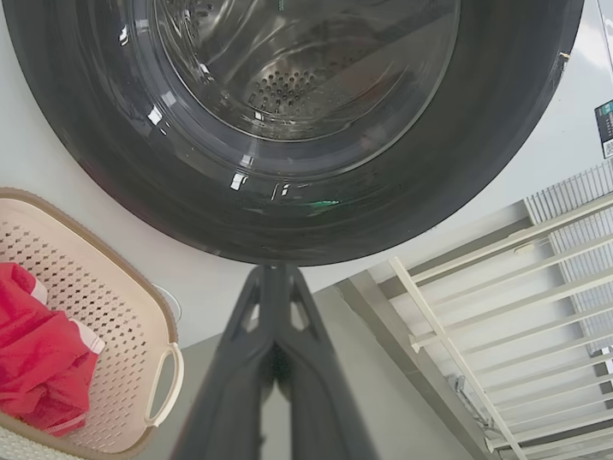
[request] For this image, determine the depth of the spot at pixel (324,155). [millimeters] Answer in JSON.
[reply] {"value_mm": 482}
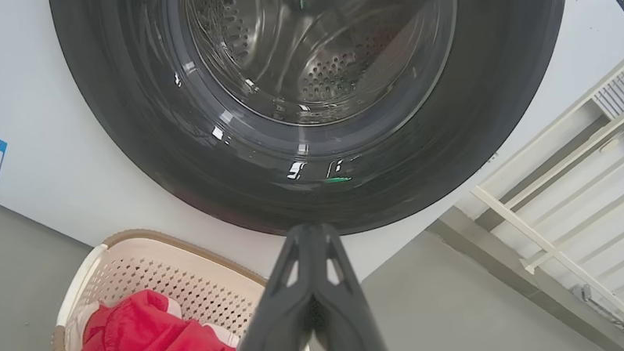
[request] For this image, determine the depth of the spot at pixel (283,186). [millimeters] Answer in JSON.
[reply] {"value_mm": 494}
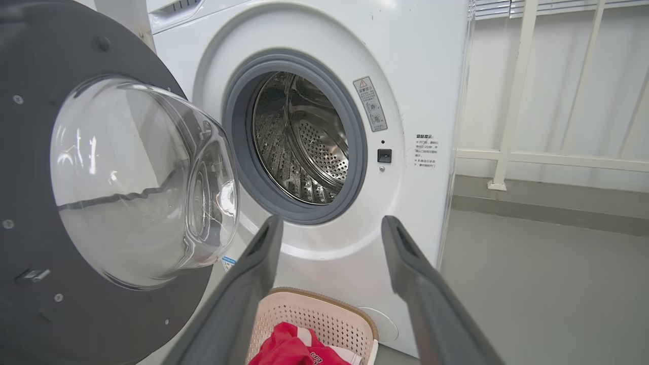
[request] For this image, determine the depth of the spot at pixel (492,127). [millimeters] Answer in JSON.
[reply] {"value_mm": 1101}
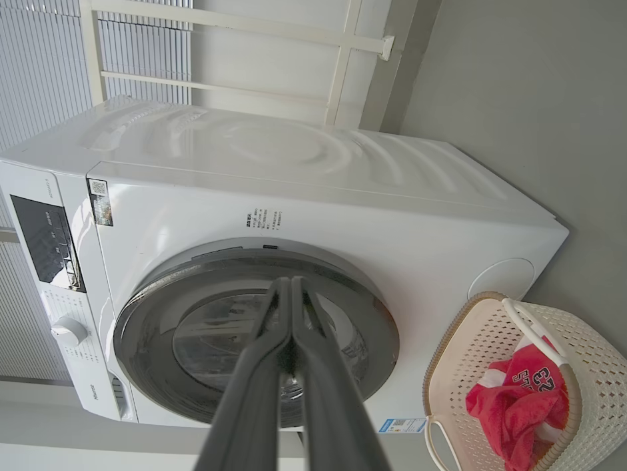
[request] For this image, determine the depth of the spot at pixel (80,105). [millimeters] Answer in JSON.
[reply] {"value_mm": 1209}
